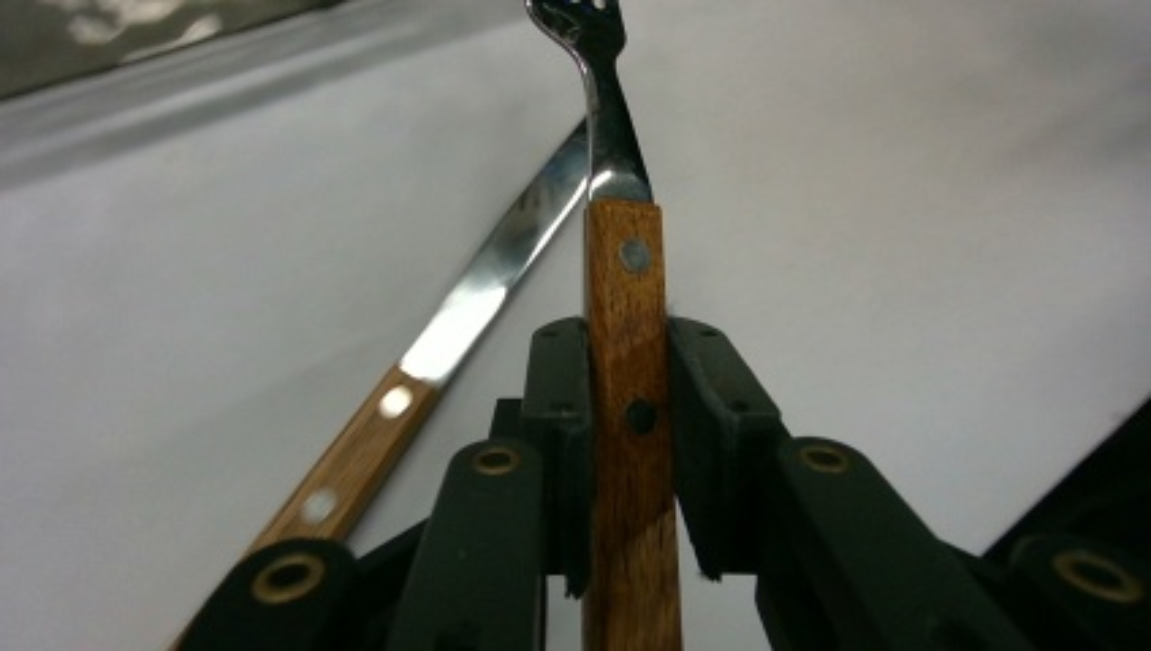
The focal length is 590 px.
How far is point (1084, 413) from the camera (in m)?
0.188
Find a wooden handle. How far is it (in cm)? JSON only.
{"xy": [633, 589], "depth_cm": 7.9}
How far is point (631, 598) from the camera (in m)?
0.079
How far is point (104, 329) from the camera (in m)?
0.139
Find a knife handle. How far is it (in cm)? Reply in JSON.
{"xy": [329, 500], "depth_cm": 12.9}
